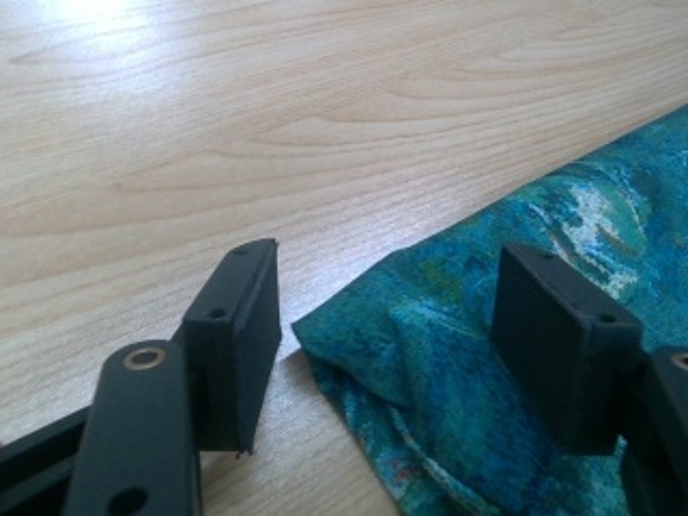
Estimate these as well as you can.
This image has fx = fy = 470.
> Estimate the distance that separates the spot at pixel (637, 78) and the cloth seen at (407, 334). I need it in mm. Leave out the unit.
175
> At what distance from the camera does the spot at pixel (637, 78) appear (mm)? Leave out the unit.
193
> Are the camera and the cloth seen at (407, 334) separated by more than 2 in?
yep
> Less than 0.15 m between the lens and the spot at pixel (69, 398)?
yep
